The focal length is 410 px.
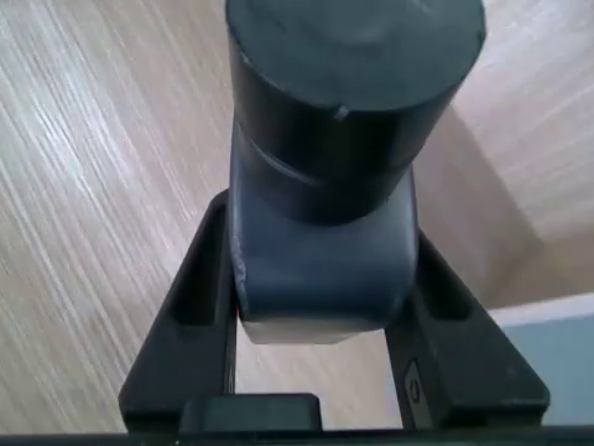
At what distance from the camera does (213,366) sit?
0.072 m

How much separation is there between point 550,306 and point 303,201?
0.306 meters

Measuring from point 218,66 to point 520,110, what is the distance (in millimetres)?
292

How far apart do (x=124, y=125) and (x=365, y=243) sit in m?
0.231

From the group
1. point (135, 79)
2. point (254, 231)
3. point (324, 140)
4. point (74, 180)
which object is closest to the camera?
point (324, 140)

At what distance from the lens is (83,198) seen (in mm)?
231

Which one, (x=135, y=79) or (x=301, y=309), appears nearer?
(x=301, y=309)

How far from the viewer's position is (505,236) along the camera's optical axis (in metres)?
0.432

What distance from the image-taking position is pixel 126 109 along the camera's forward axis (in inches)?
10.34

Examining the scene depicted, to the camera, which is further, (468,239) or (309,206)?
(468,239)

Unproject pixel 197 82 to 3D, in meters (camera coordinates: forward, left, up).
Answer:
(0.298, 0.074, 0.105)

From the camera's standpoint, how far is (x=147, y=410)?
6.4 centimetres

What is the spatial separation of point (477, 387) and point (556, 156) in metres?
0.403

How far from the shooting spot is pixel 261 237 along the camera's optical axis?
7.5 centimetres

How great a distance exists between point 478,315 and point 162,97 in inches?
10.16

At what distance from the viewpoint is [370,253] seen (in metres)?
0.077

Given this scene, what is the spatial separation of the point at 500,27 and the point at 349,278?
0.410m

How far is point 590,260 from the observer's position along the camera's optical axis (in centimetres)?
32.3

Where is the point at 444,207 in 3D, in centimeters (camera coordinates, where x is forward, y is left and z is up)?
(39.8, -14.0, 1.5)

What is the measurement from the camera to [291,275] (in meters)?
0.075

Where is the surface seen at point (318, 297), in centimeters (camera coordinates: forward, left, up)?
(7.7, -0.4, -1.4)

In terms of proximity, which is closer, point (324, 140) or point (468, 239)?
point (324, 140)

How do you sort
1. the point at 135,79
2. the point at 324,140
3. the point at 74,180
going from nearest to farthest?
the point at 324,140 < the point at 74,180 < the point at 135,79
